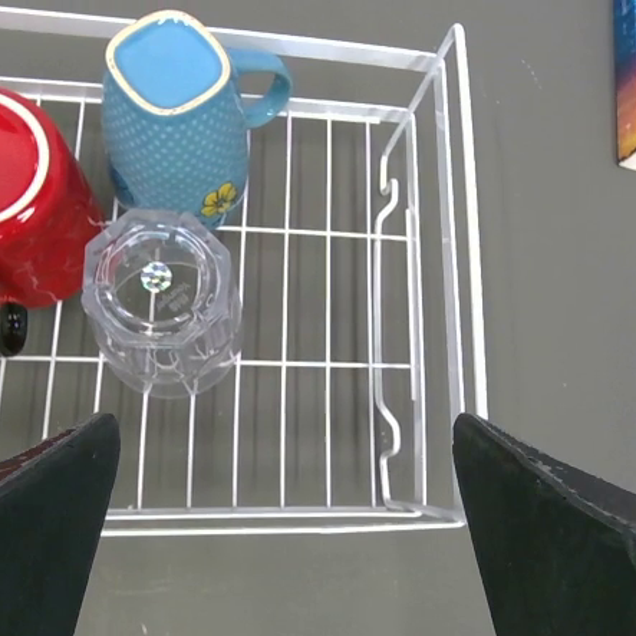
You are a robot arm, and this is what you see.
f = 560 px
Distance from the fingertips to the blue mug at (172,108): 0.167 m.
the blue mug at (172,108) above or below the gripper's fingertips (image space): Above.
